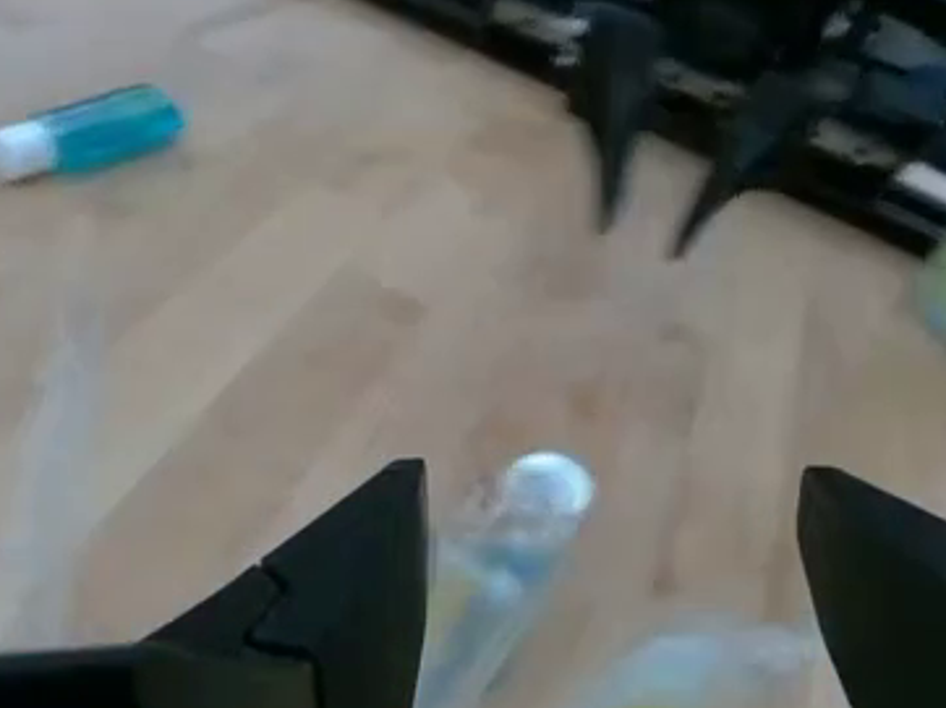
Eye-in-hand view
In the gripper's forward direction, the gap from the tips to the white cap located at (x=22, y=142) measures 28.9 cm.
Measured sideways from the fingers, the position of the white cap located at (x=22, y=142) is 25.1 cm left.
